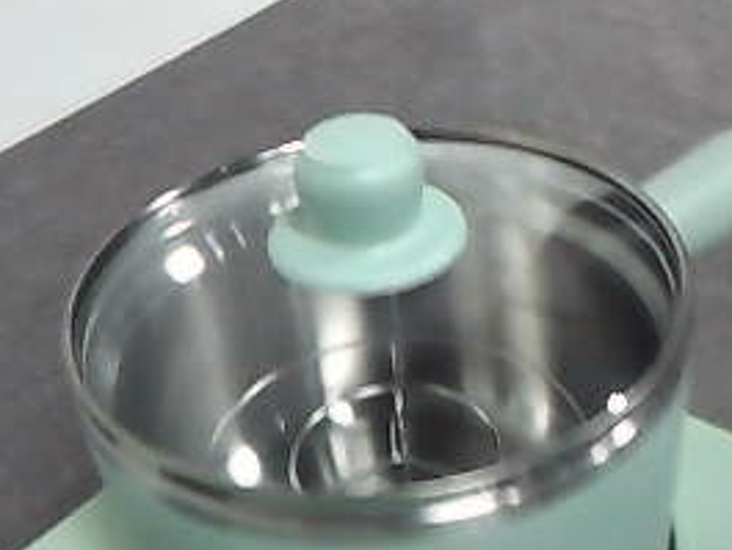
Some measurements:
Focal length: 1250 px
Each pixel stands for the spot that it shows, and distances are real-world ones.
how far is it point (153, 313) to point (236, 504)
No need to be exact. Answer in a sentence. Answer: Point (153, 313) and point (236, 504) sit about 4 inches from each other.
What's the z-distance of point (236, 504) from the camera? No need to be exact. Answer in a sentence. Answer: The photo places point (236, 504) at a depth of 11 inches.
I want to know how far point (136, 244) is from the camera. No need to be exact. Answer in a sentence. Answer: Measured from the camera, point (136, 244) is 14 inches away.
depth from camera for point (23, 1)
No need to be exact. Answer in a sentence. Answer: From the lens, point (23, 1) is about 28 inches away.
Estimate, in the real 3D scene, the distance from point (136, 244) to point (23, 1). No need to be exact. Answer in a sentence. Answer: In the real scene, point (136, 244) and point (23, 1) are separated by 16 inches, point to point.
